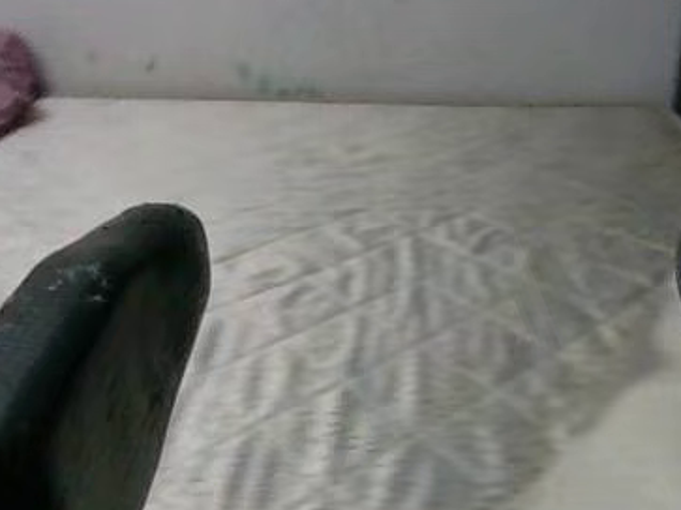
Pixel (32, 220) is more remote from the camera than pixel (614, 289) by 181mm.
The Euclidean distance from pixel (57, 315) to pixel (224, 282) measures 807mm.
Between pixel (336, 499) and pixel (32, 220), the distance is 621mm.
Measured from the camera, the closer of pixel (415, 184) and pixel (57, 315) is pixel (57, 315).
